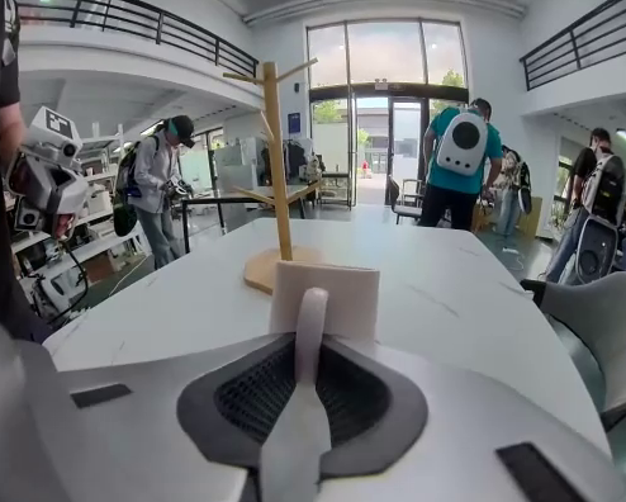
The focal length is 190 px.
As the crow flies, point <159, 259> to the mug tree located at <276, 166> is 1.83m.
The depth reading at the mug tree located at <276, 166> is 0.27m.
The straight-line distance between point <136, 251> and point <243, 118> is 3.64m.
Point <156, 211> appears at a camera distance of 1.34m.
